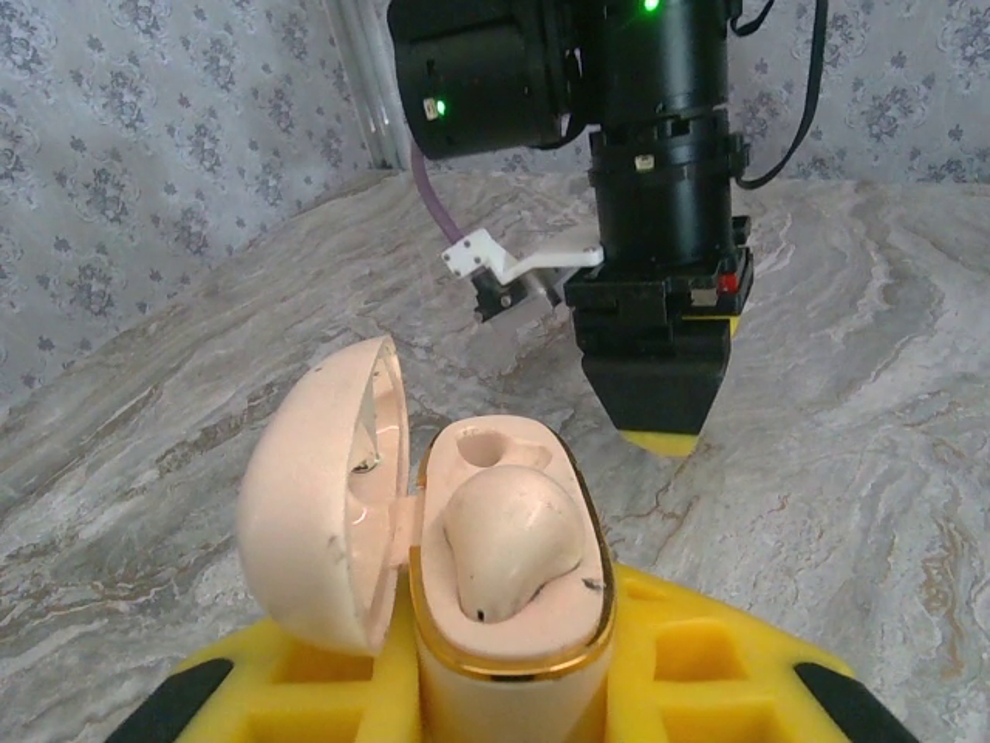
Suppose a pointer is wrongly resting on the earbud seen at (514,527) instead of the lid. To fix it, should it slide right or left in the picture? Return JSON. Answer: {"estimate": "left"}
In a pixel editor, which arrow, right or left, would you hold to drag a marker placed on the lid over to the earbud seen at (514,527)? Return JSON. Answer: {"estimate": "right"}
